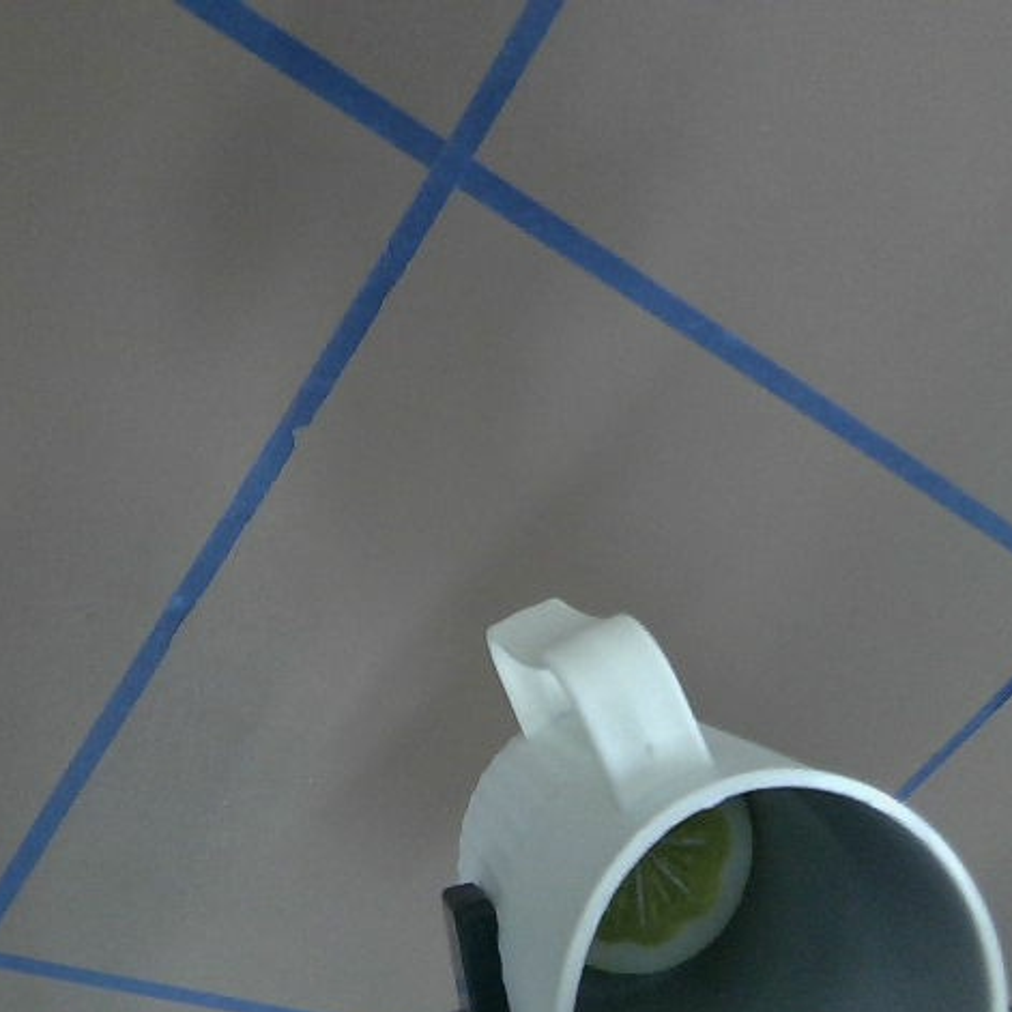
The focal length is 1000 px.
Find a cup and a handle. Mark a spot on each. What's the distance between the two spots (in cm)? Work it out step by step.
Cup: pixel (860, 929), depth: about 19.5 cm
Handle: pixel (564, 660), depth: about 17.3 cm
Difference across the image: about 8.2 cm
Depth difference = 19.5 - 17.3 = 2.2 cm
Distance = sqrt(difference across the image^2 + depth difference^2) = sqrt(8.2^2 + 2.2^2) = 8.5 cm
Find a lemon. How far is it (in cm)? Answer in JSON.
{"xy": [673, 903], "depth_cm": 21.9}
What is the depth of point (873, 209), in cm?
35.5
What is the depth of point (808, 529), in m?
0.424
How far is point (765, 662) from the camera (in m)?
0.459
